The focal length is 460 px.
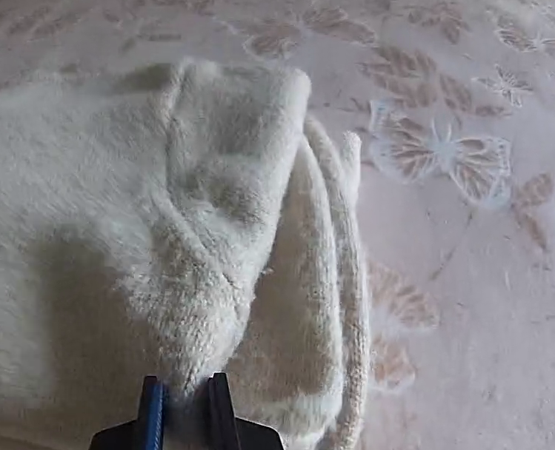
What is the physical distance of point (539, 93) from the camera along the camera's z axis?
1.230 feet

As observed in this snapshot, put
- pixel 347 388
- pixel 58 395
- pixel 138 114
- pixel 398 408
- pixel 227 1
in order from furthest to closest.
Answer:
pixel 227 1 > pixel 138 114 > pixel 398 408 > pixel 347 388 > pixel 58 395

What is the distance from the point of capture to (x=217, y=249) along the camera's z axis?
16.4cm

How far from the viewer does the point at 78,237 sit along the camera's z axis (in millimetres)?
168

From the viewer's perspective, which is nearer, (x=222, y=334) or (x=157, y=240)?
(x=222, y=334)

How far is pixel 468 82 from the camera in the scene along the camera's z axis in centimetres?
37.2

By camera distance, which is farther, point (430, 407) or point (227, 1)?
point (227, 1)

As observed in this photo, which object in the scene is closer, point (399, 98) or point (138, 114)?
point (138, 114)

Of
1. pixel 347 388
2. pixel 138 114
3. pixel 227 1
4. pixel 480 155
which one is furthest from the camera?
pixel 227 1

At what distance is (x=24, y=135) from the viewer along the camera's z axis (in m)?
0.216

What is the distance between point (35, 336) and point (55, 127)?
126mm

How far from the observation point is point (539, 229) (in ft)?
0.871

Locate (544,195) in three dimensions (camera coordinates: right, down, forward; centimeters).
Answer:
(19.3, -2.6, 28.7)

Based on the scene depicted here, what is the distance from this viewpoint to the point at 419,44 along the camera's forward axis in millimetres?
414

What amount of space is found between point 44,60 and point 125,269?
35.5 cm

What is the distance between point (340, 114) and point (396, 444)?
230 millimetres

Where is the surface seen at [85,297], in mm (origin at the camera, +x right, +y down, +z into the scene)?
(-69, 26, 153)

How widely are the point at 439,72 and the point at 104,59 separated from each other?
12.04 inches

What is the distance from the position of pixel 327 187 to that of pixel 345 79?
0.591 ft

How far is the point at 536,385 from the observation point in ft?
0.648

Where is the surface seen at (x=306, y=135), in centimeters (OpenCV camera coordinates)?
(1.7, -4.8, 24.5)

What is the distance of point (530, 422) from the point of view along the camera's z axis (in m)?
0.185

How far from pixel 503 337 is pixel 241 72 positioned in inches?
7.99
